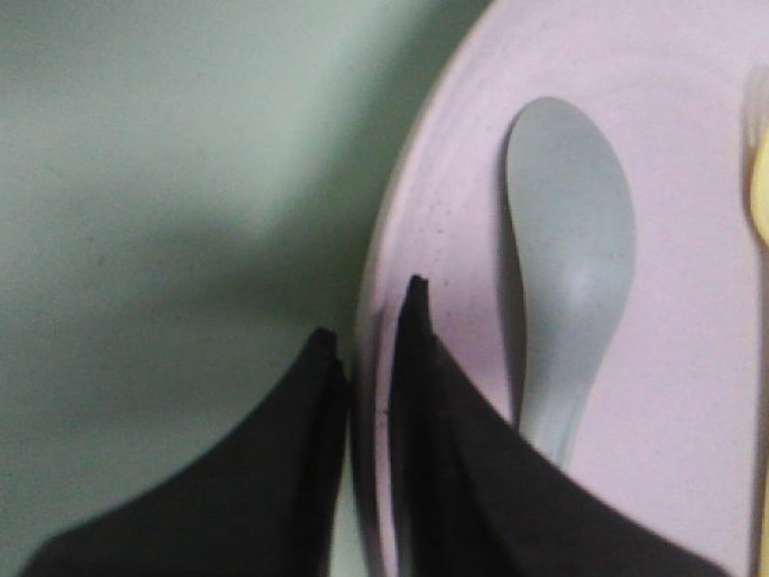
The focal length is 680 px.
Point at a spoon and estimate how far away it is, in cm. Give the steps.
Location: (568, 187)
Opposite edges: (566, 102), (580, 412)
Apparent span = √((580 − 566)² + (412 − 102)²) = 310 px
Actual span ≈ 7.8 cm
Depth = focal length × actual span ÷ apparent span = 680 × 7.8 ÷ 310 = 17.1 cm
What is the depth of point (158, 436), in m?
0.133
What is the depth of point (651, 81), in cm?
18.8
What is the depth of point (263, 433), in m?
0.083
